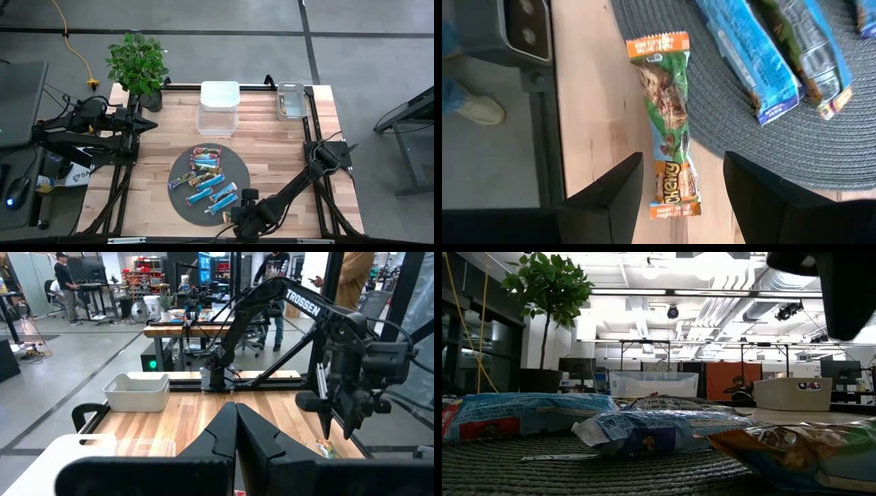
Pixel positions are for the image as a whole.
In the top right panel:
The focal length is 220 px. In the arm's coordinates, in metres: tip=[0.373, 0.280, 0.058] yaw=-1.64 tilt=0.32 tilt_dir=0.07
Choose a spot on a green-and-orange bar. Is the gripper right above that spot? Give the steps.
Green-and-orange bar: at (667, 129)
Where the gripper would land: (680, 146)
Gap right in the image ≈ -0.009 m
Gap up in the image ≈ 0.012 m
Image right, in the arm's axes = (cos(yaw), sin(yaw)) = (cos(-1.64), sin(-1.64)) = (-0.069, -0.998)
Image up, in the arm's axes = (-sin(yaw), cos(yaw)) = (0.998, -0.069)
Move = gap right · image right + gap up · image up = -0.009 · (-0.069, -0.998) + 0.012 · (0.998, -0.069) = (0.013, 0.008) m
Goal = tip + move = (0.373, 0.280) + (0.013, 0.008) = (0.386, 0.288) m
Distance to move = √(0.013² + 0.008²) = 0.015 m
Lined up (within 0.02 m)? 0.015 < 0.02, so yes
